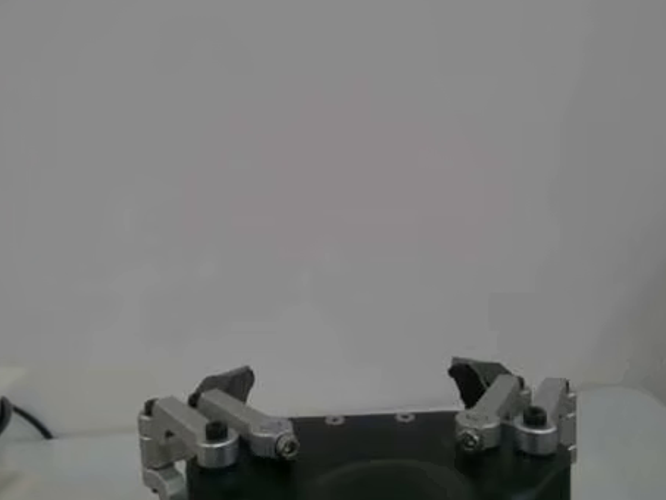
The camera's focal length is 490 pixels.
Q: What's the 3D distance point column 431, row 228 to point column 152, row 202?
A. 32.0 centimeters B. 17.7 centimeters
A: A
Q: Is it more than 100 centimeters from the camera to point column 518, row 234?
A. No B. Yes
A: A
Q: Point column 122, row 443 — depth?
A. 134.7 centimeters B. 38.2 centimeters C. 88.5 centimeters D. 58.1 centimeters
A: D
